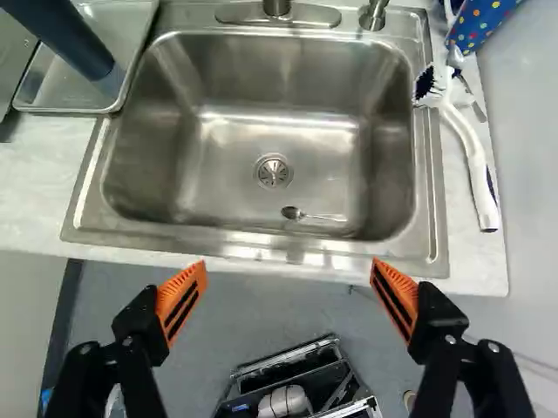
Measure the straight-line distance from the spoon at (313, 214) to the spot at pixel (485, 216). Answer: Measured in 3D, the distance from the spoon at (313, 214) to the spot at pixel (485, 216) is 32.6 centimeters.
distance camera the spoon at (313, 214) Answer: From the lens, the spoon at (313, 214) is about 54.0 centimeters away.
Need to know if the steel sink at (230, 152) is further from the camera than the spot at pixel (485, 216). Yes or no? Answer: yes
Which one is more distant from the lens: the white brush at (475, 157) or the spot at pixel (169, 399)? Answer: Of the white brush at (475, 157) and the spot at pixel (169, 399), the one with the larger depth is the spot at pixel (169, 399).
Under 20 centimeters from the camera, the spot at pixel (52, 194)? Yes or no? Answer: no
